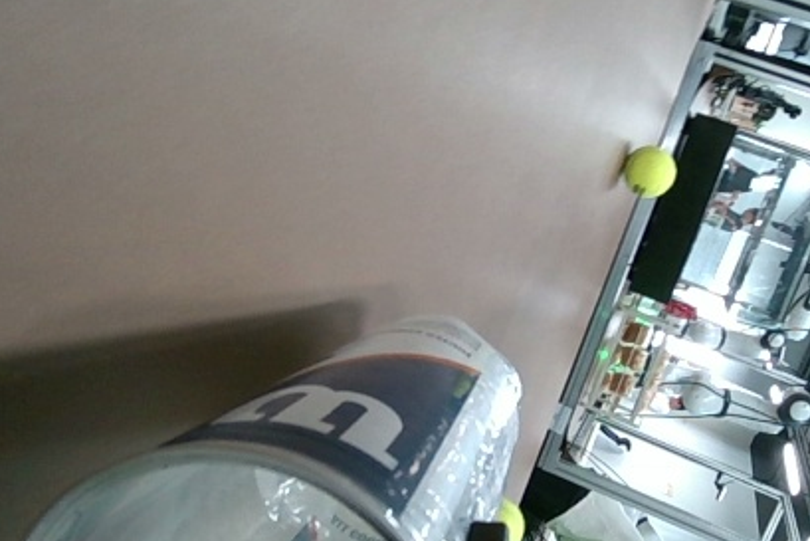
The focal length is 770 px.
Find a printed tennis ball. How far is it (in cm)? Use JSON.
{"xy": [650, 171], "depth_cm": 99.2}
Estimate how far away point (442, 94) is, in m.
0.307
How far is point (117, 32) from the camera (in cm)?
14.0
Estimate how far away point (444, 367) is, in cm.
20.6
